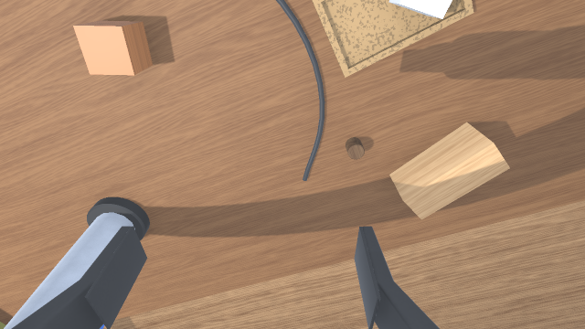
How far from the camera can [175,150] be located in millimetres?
409

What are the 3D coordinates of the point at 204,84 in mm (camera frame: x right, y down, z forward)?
(-110, -100, 360)

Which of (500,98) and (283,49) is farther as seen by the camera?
(500,98)

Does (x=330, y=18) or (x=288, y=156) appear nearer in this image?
(x=330, y=18)

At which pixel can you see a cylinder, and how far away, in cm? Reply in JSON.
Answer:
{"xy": [355, 148], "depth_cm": 37.9}

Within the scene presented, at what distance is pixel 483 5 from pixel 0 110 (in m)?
0.605

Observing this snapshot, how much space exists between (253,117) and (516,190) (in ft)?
1.372

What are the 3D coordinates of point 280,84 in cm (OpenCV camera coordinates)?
(-1.5, -10.0, 36.0)

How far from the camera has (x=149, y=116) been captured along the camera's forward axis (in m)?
0.382

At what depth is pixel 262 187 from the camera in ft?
1.455

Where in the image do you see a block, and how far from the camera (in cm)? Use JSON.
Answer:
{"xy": [114, 47], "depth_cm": 29.2}

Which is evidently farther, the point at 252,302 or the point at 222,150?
the point at 252,302

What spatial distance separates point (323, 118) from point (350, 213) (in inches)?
7.01

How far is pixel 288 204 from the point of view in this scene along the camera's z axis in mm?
461

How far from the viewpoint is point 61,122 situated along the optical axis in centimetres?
38.7

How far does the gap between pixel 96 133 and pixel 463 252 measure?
5.195 feet

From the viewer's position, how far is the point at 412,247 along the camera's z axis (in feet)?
4.575

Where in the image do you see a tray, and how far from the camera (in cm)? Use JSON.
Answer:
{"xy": [377, 28], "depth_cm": 32.3}

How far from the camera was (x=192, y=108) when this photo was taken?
1.234 feet

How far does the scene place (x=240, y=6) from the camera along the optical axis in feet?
1.033
